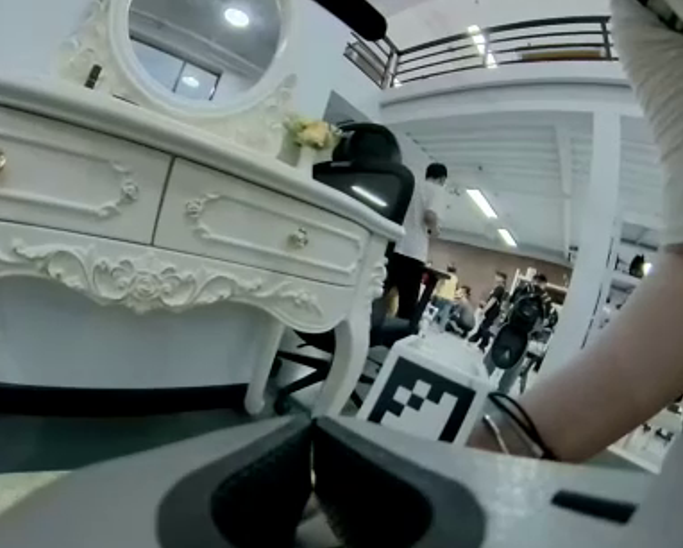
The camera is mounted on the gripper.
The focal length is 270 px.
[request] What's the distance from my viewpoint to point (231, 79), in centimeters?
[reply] 67.1
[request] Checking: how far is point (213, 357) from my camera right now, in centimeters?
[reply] 84.2
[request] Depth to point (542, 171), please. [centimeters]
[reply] 306.3
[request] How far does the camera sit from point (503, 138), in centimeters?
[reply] 282.9
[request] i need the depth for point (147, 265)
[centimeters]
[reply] 30.0
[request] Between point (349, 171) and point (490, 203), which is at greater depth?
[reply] point (490, 203)
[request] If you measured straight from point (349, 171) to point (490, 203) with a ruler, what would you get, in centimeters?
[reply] 444.0
